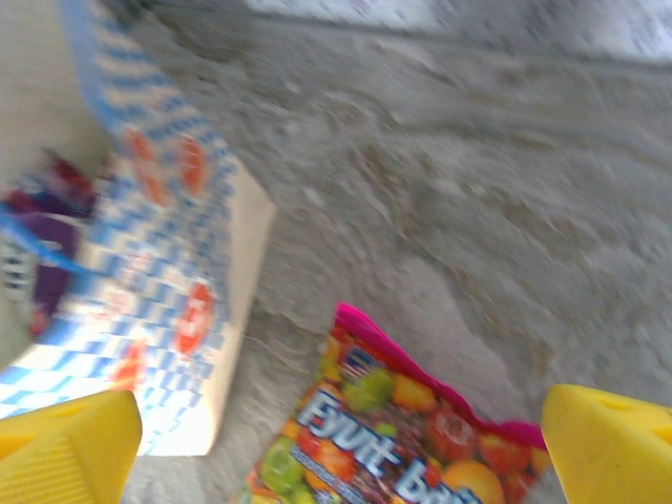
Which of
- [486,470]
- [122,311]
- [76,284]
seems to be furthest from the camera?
[486,470]

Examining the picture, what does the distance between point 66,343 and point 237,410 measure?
25.9 cm

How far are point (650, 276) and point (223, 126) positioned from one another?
52.1cm

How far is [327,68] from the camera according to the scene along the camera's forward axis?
56.1 centimetres

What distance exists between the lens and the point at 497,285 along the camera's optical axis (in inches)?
16.05

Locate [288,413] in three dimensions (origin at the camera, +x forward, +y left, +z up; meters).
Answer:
(0.399, 0.048, -0.157)

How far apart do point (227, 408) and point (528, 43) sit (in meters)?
0.560

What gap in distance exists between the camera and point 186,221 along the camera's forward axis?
271 millimetres

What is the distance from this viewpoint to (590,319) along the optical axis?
37.9 cm

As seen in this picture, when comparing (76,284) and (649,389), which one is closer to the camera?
(76,284)

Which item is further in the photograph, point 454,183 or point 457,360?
point 454,183

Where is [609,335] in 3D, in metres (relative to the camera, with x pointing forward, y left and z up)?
(0.371, -0.249, -0.076)

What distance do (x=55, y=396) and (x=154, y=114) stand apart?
173mm

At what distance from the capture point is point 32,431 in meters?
0.071

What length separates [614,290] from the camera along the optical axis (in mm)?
384

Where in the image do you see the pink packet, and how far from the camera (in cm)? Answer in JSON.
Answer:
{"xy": [389, 441], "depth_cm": 32.4}

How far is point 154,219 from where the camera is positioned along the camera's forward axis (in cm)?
22.6

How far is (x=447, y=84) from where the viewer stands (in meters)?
0.511
